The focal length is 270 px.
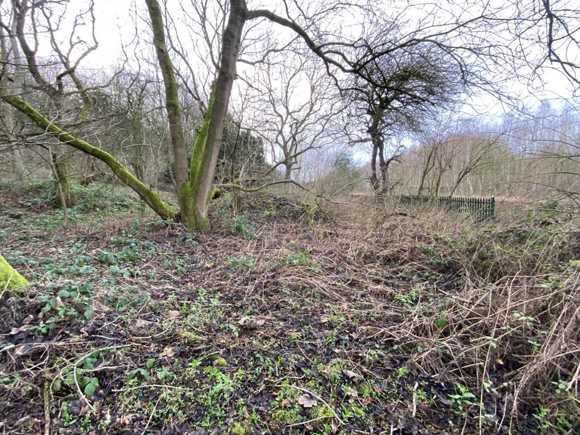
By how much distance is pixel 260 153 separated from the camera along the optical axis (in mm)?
11662

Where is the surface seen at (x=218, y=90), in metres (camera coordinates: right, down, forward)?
(-1.46, -2.61, 5.37)

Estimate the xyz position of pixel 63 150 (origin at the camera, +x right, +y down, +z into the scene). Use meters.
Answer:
(-6.24, -1.87, 7.35)

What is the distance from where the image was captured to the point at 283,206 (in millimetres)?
8409

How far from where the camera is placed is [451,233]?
4.86 m

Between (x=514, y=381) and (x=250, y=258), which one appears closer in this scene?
(x=514, y=381)

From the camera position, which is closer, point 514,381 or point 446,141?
point 514,381

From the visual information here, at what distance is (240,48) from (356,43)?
4237 mm

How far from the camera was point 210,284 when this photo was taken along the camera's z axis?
3.43 m

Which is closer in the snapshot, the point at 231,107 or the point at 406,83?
the point at 406,83

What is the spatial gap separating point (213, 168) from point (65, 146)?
5.06 m

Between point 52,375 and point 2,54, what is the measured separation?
5.49 m

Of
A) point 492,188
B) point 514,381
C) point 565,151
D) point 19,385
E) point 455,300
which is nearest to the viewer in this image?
point 19,385

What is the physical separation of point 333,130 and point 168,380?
41.2ft

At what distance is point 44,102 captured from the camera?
4.39 m

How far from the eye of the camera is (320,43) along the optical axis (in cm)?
558

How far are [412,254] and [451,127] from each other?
16.9 feet

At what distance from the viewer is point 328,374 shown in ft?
6.65

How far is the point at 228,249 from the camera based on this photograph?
4.87m

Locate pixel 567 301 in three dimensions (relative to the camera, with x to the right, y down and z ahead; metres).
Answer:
(2.35, 0.70, 2.26)

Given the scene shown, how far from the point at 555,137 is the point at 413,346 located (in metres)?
3.41

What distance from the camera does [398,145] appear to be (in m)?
10.4

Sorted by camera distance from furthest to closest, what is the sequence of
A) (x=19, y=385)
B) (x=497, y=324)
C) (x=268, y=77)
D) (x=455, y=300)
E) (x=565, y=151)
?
(x=268, y=77) → (x=565, y=151) → (x=455, y=300) → (x=497, y=324) → (x=19, y=385)
